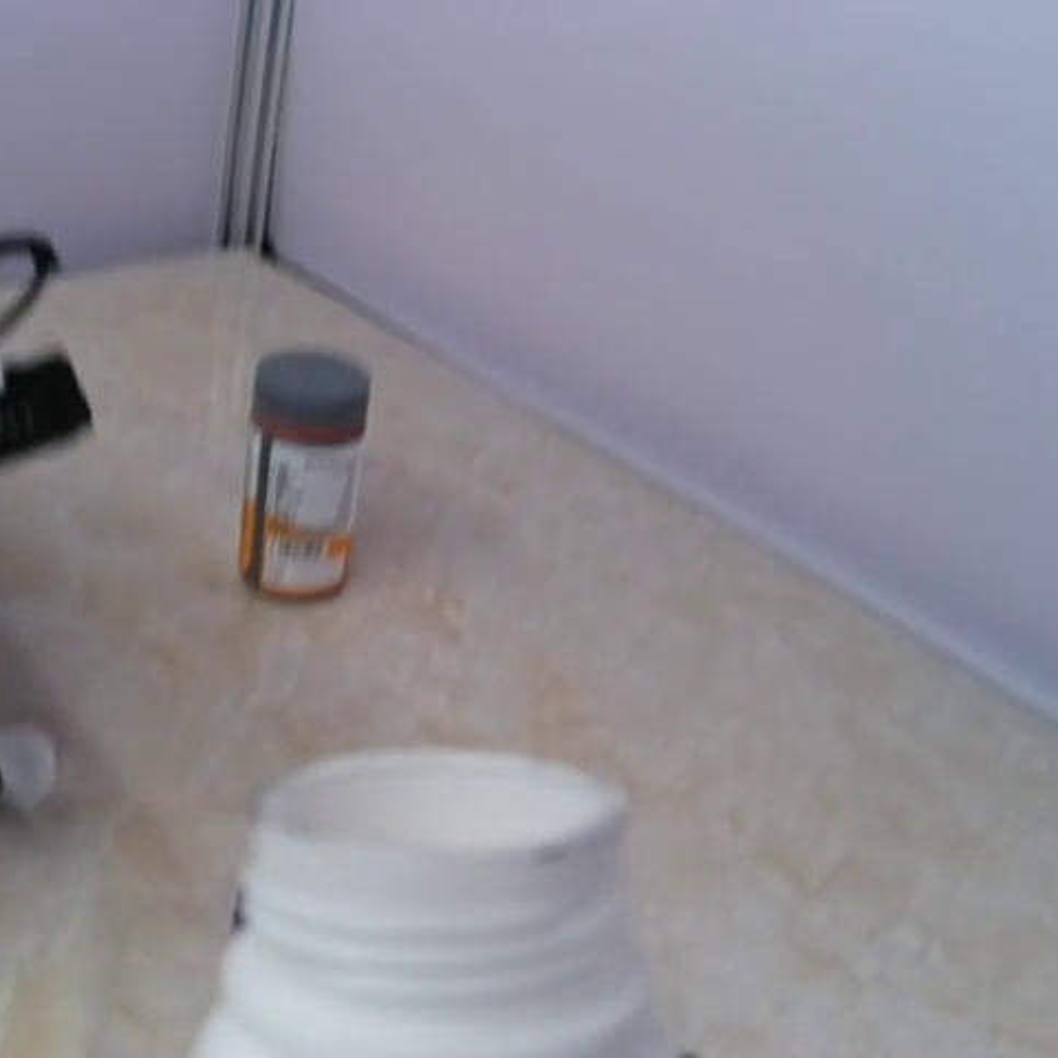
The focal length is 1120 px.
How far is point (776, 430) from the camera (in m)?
0.66
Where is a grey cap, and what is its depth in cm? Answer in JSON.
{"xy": [311, 386], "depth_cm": 48.0}
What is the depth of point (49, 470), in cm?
59.3
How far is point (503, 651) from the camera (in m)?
0.53
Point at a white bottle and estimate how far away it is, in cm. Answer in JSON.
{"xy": [437, 893], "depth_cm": 5.9}
